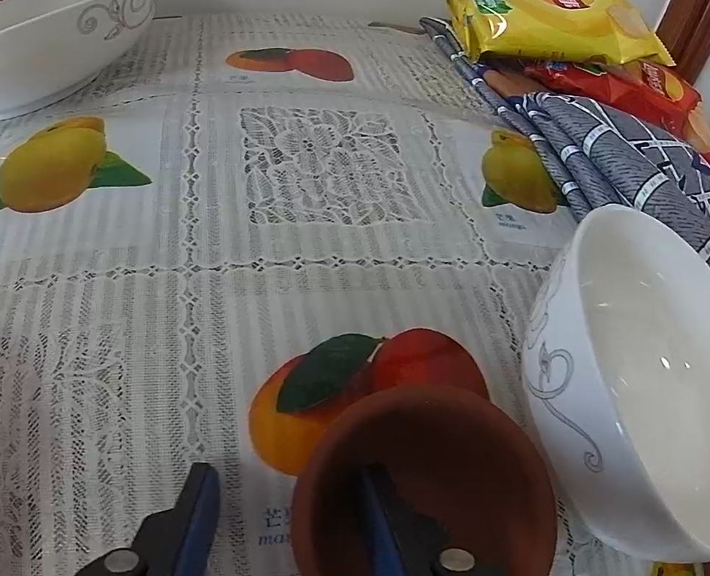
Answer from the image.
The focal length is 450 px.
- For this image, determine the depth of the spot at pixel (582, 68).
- 31.5 cm.
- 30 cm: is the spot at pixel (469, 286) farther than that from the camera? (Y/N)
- N.
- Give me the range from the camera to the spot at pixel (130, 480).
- 10.8 cm.
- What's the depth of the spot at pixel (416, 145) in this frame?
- 23.1 cm.
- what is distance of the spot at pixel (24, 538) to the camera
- 8.8 cm.
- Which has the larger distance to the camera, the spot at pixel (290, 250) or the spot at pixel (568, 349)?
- The spot at pixel (290, 250).
